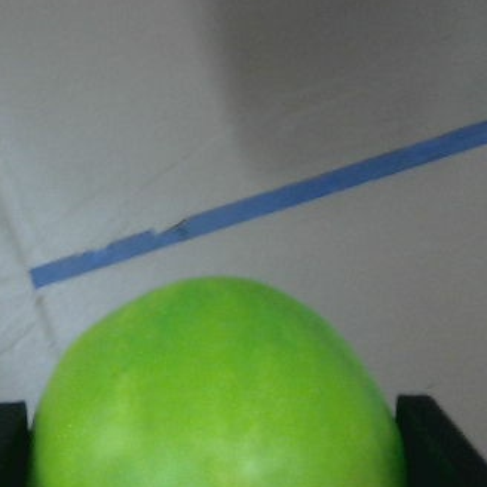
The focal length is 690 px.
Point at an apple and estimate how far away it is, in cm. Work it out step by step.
Pixel: (211, 407)
Endpoints: (40, 403), (385, 403)
Apparent span = 385 − 40 = 345 px
True span ≈ 7.6 cm
Distance = focal length × true span ÷ apparent span = 690 × 7.6 ÷ 345 = 15.2 cm
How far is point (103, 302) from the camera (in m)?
0.310
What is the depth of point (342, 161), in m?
0.288
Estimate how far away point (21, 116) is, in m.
0.287
